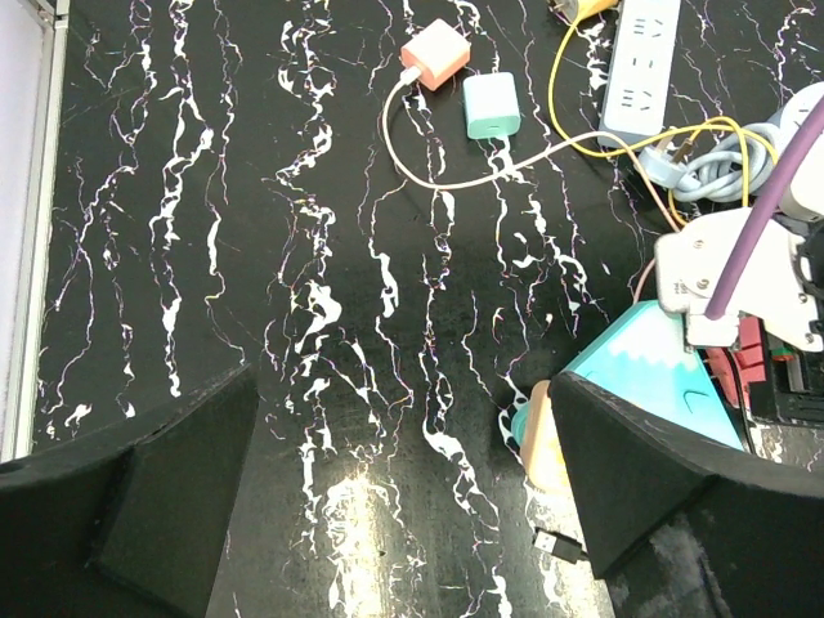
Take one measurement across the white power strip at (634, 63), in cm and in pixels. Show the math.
True size ≈ 4.5 cm
Edges: (612, 60), (670, 69)
Size in the image = √((670 − 612)² + (69 − 60)²) = 59 px
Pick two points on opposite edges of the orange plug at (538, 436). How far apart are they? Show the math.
True size ≈ 5.6 cm
Edges: (530, 396), (550, 493)
Size in the image = √((550 − 530)² + (493 − 396)²) = 99 px
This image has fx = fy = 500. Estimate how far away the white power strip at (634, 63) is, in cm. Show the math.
Depth = focal length × true size / size in the image = 500 × 4.5 / 59 = 38.1 cm
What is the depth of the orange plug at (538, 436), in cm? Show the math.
Depth = focal length × true size / size in the image = 500 × 5.6 / 99 = 28.3 cm
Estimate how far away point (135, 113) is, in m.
0.457
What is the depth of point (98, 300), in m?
0.412
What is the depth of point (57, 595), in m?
0.066
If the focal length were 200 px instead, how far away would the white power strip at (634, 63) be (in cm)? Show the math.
Depth = focal length × true size / size in the image = 200 × 4.5 / 59 = 15.3 cm
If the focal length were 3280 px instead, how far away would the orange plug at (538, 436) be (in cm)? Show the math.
Depth = focal length × true size / size in the image = 3280 × 5.6 / 99 = 185.5 cm
